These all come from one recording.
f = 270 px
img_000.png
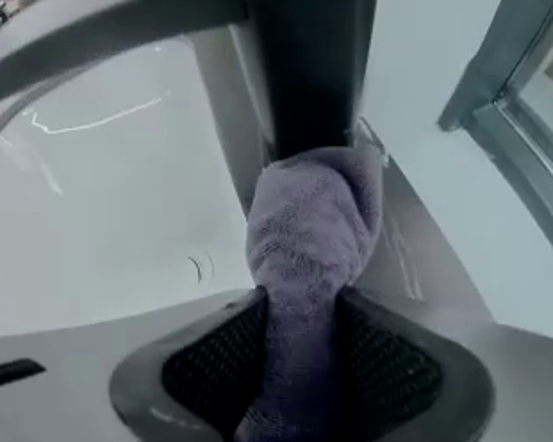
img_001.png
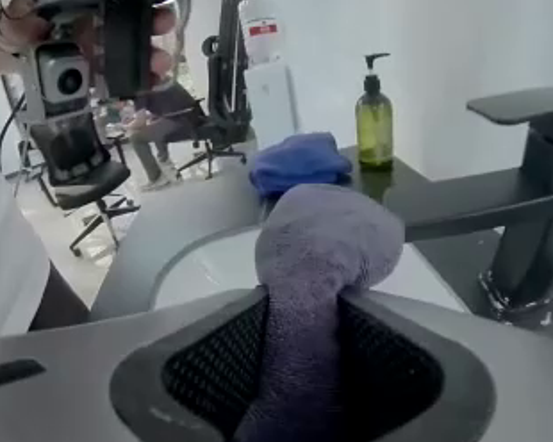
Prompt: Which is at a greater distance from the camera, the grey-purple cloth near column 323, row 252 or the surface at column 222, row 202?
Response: The surface at column 222, row 202.

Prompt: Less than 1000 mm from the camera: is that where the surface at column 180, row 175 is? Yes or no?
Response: No.

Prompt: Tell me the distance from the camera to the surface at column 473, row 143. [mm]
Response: 354 mm.

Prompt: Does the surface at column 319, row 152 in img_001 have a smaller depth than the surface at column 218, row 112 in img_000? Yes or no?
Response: No.

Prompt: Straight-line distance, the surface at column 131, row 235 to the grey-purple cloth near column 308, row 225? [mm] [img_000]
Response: 256 mm.

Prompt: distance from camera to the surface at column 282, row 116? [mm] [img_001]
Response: 1764 mm.

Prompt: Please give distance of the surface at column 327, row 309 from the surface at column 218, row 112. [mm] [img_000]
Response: 155 mm.

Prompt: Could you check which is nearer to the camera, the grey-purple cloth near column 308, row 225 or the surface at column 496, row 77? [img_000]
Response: The grey-purple cloth near column 308, row 225.

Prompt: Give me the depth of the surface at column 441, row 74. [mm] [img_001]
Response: 364 mm.

